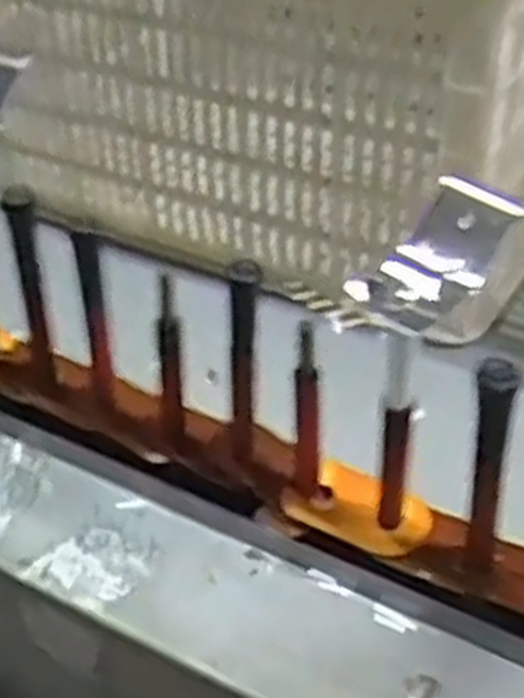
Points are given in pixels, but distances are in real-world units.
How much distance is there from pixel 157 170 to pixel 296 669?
0.374 m

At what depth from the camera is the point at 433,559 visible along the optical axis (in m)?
0.572

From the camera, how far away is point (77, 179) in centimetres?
80.4

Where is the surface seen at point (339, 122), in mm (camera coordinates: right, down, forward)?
(48, -139, 662)

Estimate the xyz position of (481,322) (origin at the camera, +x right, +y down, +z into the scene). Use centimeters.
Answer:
(15.0, -1.8, 73.2)

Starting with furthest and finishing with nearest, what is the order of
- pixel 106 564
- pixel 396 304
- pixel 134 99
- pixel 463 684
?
pixel 134 99, pixel 106 564, pixel 463 684, pixel 396 304

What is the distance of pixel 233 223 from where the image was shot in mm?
758

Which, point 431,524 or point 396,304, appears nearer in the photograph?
point 396,304

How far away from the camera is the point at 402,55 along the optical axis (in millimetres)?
605

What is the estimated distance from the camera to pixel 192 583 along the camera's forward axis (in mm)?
592

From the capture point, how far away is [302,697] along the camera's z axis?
0.528 meters

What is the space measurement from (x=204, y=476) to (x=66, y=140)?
0.298 metres

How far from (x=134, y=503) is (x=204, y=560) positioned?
0.191 feet

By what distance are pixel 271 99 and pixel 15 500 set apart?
0.976 feet

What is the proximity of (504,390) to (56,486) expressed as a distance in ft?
0.963

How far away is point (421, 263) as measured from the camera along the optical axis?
49.3 cm

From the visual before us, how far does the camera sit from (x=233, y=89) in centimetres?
69.2

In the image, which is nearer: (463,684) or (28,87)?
(463,684)

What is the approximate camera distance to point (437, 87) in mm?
616

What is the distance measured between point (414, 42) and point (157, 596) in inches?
13.33

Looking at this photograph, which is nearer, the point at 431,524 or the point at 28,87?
the point at 431,524

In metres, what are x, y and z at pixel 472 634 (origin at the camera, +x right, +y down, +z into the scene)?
(0.110, 0.150, 0.550)

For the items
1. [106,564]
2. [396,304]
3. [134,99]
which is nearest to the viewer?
[396,304]
